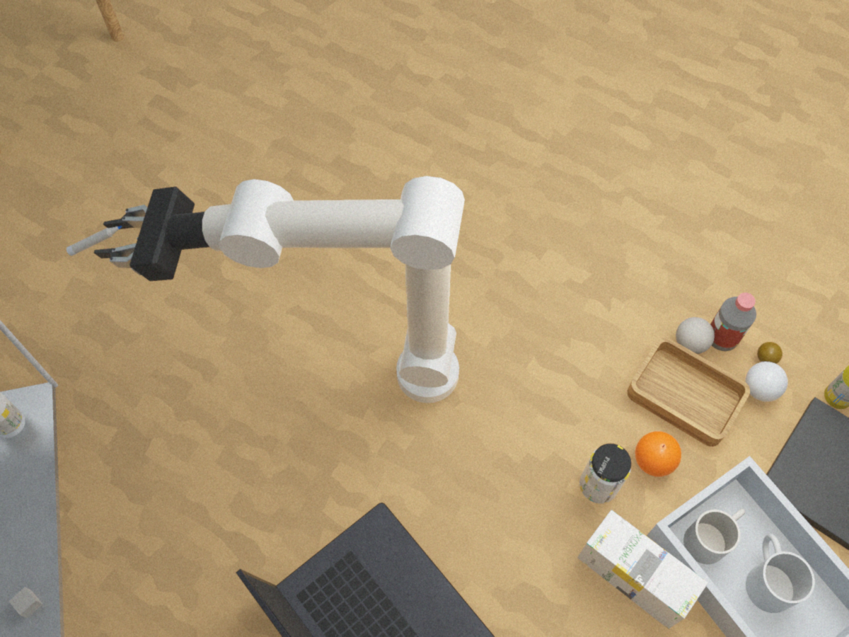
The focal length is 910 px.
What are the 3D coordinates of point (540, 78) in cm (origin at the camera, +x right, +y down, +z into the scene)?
(25.0, -51.7, 196.0)

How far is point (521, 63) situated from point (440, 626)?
3.912 feet

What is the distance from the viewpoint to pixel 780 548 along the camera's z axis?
1.415 metres

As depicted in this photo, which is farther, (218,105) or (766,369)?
(218,105)

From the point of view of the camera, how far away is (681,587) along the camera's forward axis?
1367 millimetres

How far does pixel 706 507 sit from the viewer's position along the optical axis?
59.94 inches

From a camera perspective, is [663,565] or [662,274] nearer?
[663,565]

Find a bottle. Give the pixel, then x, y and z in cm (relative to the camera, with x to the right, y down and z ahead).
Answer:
[733,321], at (53.5, 0.6, 157.2)

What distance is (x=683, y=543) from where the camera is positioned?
58.82 inches

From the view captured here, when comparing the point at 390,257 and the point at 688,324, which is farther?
the point at 390,257

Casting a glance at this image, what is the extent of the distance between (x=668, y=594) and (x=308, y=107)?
1.196 meters

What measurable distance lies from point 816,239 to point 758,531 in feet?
2.004

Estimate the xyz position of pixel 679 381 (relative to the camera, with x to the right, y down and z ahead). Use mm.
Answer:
(458, 112, 1629)

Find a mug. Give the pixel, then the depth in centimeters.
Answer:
(712,536), 149.6 centimeters

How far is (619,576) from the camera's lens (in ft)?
4.621

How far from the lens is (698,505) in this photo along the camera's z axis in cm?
150.6

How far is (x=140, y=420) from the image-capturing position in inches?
62.84

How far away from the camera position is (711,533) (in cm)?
149.8

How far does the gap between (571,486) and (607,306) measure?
1.177ft
